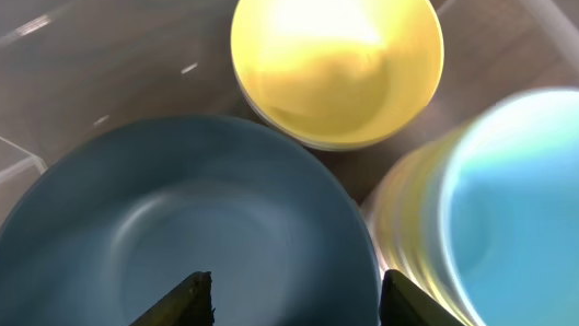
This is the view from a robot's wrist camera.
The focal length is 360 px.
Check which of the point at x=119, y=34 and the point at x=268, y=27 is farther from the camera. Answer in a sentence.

That would be the point at x=119, y=34.

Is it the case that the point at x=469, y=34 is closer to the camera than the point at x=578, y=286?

no

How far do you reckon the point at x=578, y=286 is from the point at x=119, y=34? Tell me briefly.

~0.302m

